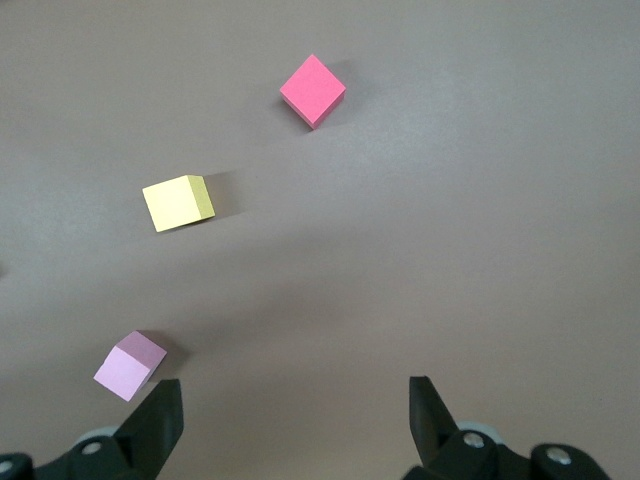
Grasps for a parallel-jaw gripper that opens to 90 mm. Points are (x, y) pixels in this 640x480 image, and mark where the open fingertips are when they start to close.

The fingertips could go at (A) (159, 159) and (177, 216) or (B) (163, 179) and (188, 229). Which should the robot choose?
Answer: B

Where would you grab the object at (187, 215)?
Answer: [[165, 173], [193, 231]]

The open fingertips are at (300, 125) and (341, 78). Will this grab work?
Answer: Yes

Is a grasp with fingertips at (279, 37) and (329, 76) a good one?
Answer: No

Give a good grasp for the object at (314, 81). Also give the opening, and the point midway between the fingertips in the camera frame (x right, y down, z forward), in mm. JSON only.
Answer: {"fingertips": [[289, 116], [339, 73]], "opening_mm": 85, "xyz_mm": [-11, -190, 502]}

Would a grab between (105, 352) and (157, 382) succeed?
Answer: Yes

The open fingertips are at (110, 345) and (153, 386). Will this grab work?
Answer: Yes

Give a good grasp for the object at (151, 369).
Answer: [[109, 349], [156, 380]]

